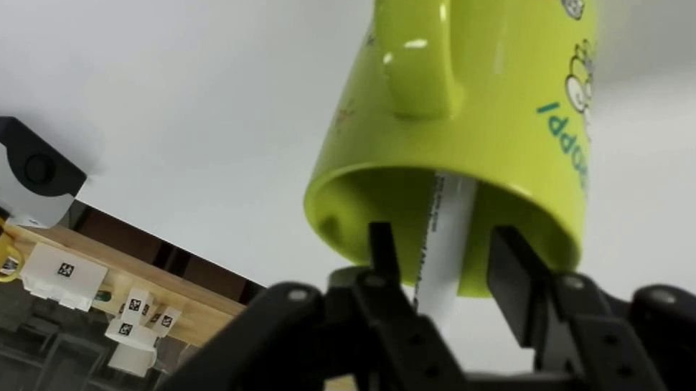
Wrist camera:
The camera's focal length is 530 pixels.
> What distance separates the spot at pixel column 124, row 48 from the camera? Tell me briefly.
Depth: 28.6 cm.
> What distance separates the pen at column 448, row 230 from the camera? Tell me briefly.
Depth: 17.9 cm.
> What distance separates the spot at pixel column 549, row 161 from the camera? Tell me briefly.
Depth: 13.8 cm.
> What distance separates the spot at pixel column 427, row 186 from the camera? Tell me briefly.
Depth: 20.5 cm.
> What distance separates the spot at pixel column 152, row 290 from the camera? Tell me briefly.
Depth: 102.1 cm.
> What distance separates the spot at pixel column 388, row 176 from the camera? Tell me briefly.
Depth: 20.8 cm.
